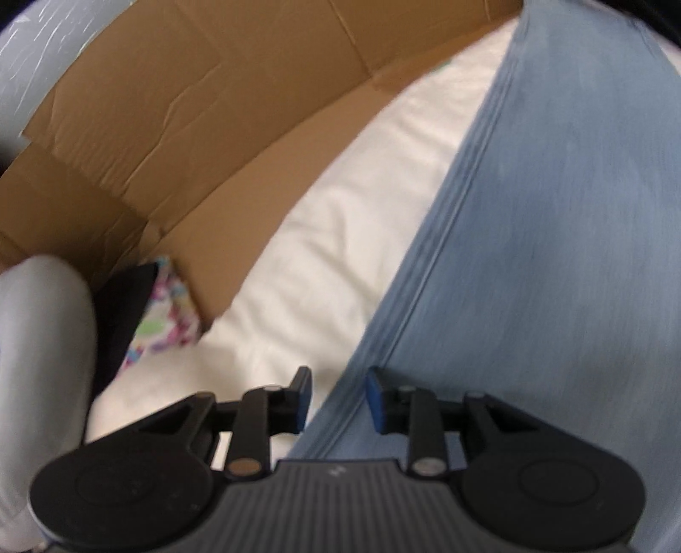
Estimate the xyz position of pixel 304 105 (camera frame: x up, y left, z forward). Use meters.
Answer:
(0.194, 0.036, 0.284)

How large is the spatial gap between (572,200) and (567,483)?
0.476 feet

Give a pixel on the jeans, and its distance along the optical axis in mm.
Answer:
[553,255], 124 mm

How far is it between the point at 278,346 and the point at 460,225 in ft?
0.381

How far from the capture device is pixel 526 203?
13.6 centimetres

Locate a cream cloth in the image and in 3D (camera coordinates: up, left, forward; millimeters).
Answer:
(341, 255), at (20, -1, 178)

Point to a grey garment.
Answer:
(43,362)

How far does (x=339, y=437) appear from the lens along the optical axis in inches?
5.10

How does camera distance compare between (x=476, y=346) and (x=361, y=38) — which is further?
(x=361, y=38)

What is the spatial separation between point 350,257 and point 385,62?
25.5cm

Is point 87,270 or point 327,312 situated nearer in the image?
point 327,312

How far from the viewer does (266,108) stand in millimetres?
271

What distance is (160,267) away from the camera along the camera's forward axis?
270 millimetres

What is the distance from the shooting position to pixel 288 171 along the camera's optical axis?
27.3 centimetres

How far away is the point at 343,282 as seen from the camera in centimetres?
16.8

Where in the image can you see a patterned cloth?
[166, 315]

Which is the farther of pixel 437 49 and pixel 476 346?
pixel 437 49

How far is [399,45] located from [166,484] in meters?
0.386

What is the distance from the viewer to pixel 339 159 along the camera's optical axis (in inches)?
8.56

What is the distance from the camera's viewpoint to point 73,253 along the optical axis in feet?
0.769

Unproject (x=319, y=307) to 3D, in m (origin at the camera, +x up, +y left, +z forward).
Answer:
(-0.009, 0.010, 0.169)
